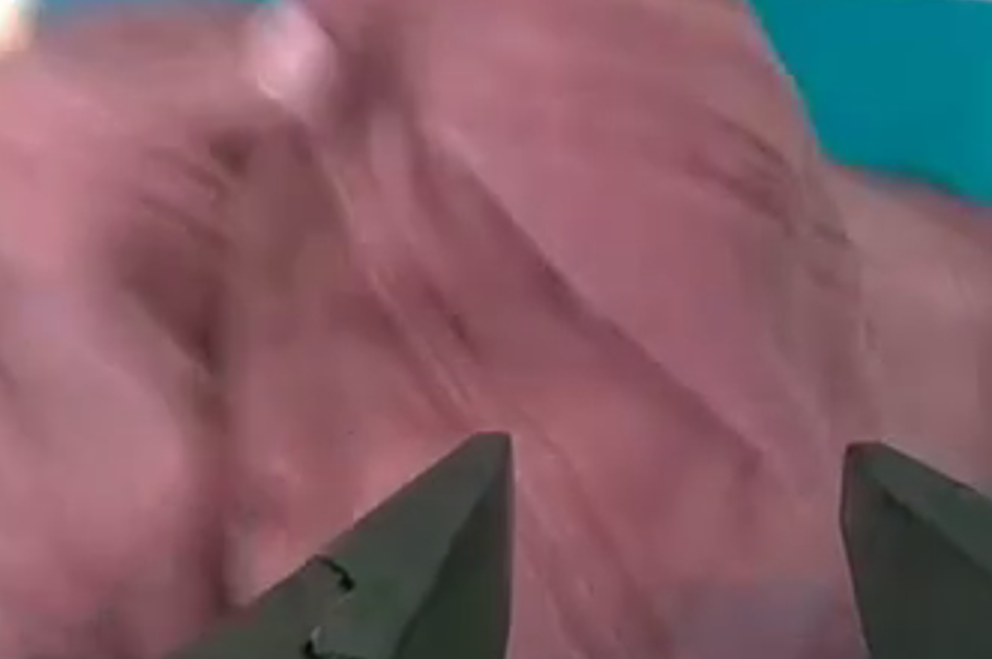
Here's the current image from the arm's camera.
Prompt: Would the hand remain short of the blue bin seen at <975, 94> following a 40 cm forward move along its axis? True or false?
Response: false

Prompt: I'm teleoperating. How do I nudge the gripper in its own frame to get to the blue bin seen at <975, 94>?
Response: The fingertips will meet the blue bin seen at <975, 94> after a gripper-frame move of 9.0 cm right, 2.2 cm up and 16.9 cm forward.

